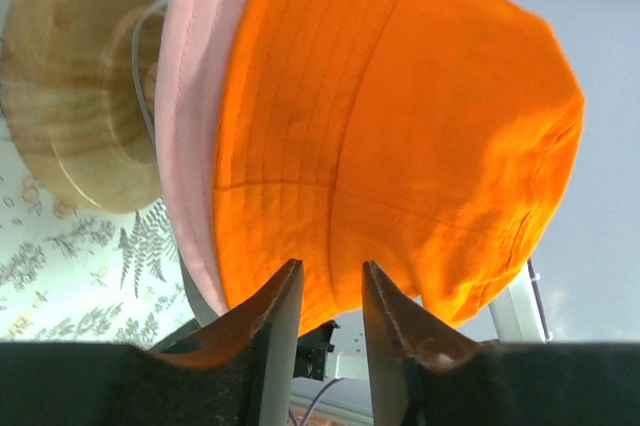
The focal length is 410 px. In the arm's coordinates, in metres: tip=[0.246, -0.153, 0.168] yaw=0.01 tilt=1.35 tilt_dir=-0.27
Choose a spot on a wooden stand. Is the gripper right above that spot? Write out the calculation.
Wooden stand: pixel (79, 90)
Spot straight below the gripper: (211, 236)
Gap right in the picture ≈ 0.060 m, ignoring height (the point only appears left of the landing spot because of the viewpoint)
Gap up in the picture ≈ -0.012 m, ignoring height (the point only appears above the landing spot because of the viewpoint)
Picture right, in the arm's axes = (cos(yaw), sin(yaw)) = (cos(0.01), sin(0.01)) = (1.000, 0.010)
Picture up, in the arm's axes = (-sin(yaw), cos(yaw)) = (-0.010, 1.000)
Move = gap right × picture right + gap up × picture up = 0.060 × (1.000, 0.010) + (-0.012) × (-0.010, 1.000) = (0.060, -0.011) m
Goal = tip + move = (0.246, -0.153) + (0.060, -0.011) = (0.306, -0.164) m
Distance to move = √(0.060² + (-0.011)²) = 0.061 m
Lined up (within 0.02 m)? 0.061 ≥ 0.02, so no
